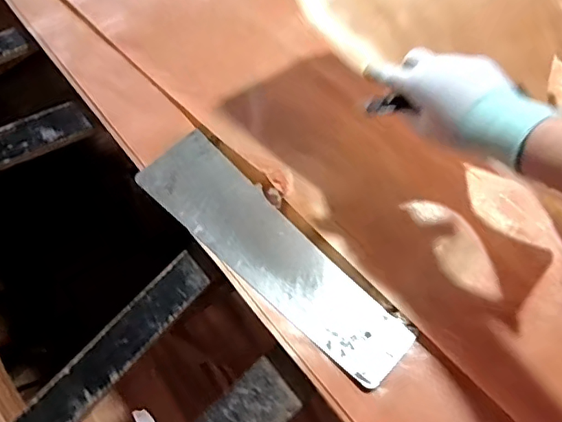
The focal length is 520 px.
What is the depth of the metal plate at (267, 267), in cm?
61.4
